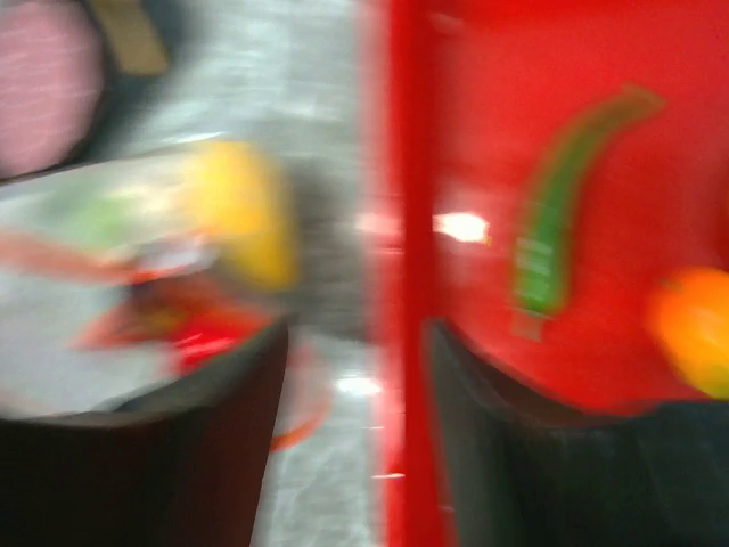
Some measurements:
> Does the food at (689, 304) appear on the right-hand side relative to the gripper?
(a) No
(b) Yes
(b)
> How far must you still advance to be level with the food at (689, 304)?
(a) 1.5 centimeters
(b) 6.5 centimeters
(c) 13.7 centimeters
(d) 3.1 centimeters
(b)
